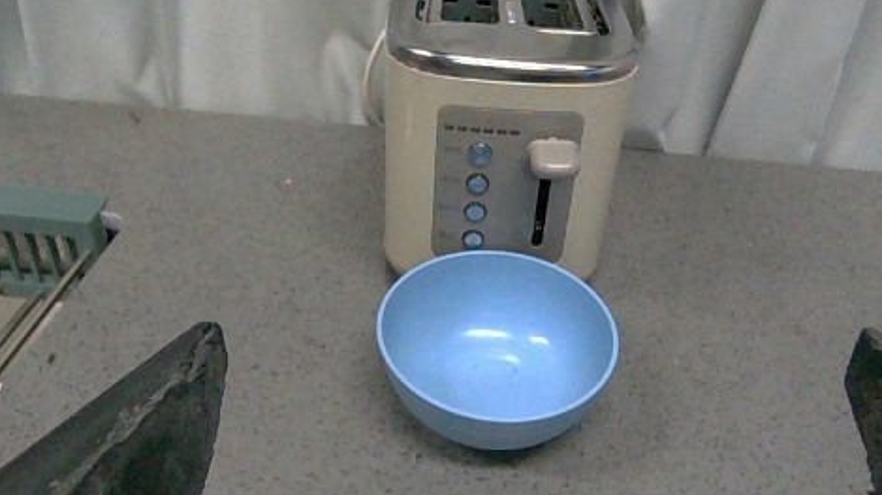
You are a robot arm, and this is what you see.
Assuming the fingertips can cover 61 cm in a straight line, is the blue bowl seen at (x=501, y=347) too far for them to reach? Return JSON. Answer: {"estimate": false}
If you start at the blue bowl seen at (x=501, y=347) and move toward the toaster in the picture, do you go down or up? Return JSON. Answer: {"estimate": "up"}
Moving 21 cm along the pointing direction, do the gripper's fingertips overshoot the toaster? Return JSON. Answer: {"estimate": false}
